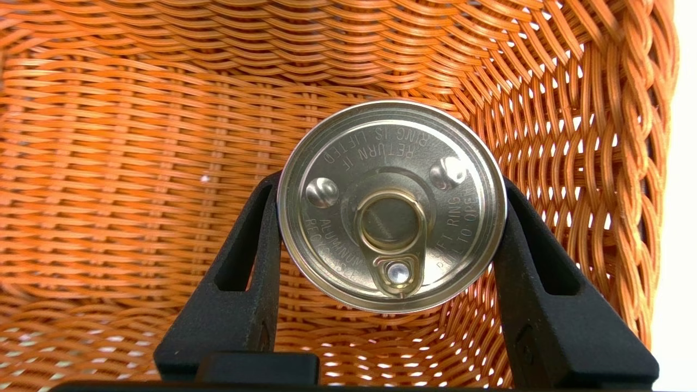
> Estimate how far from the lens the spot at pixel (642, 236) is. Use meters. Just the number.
0.103
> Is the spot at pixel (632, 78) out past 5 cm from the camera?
Yep
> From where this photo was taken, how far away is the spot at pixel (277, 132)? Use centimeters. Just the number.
17.5
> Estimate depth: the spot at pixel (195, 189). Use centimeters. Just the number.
17.2
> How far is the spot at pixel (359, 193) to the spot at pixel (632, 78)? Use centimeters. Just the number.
8.7
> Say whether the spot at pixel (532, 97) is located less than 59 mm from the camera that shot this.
Nope
